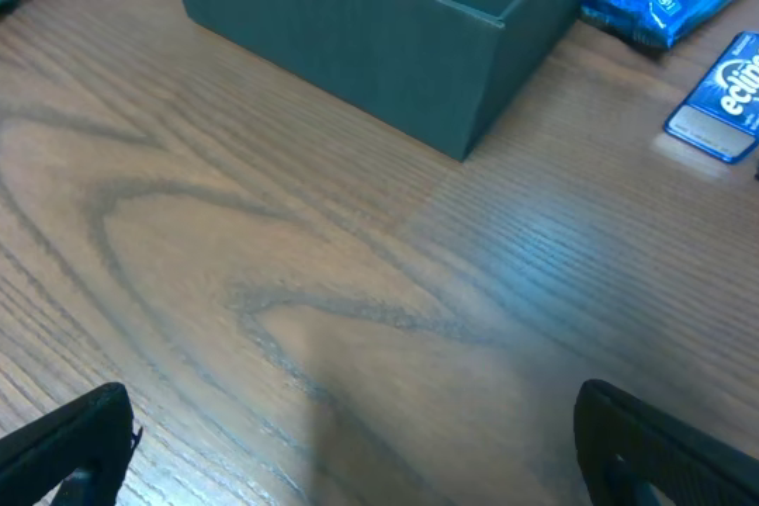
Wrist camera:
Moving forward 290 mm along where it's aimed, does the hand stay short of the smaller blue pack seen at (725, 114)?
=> No.
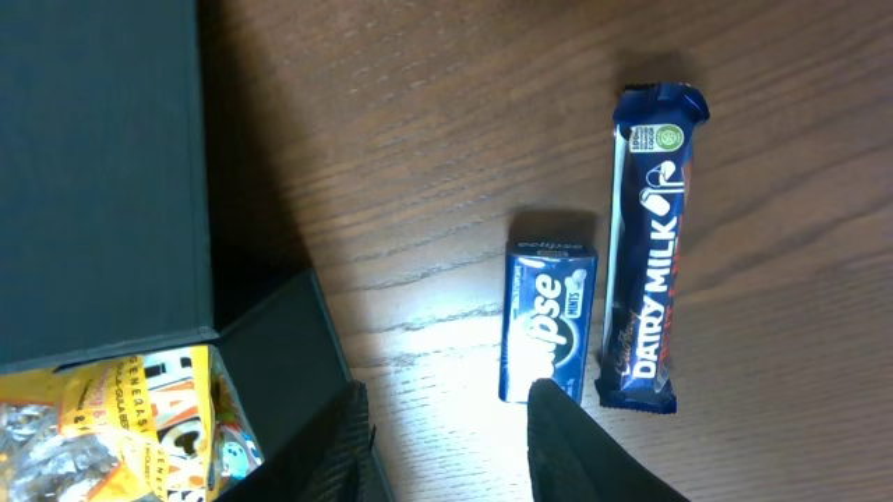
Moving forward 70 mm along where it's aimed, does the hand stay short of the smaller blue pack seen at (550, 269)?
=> Yes.
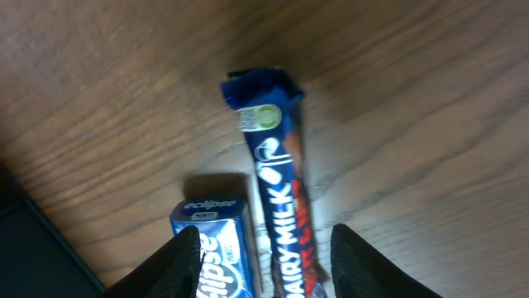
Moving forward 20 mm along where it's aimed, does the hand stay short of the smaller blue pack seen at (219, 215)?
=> Yes.
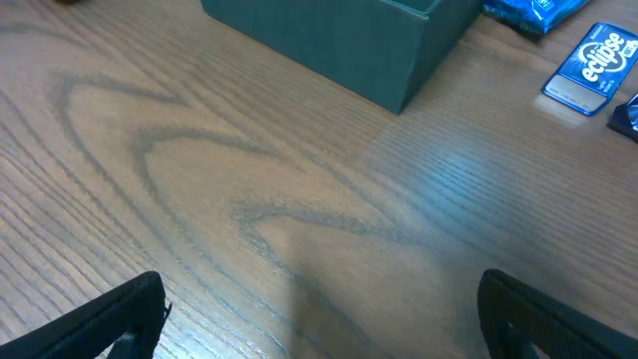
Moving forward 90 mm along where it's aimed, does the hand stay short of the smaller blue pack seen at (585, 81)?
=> Yes.
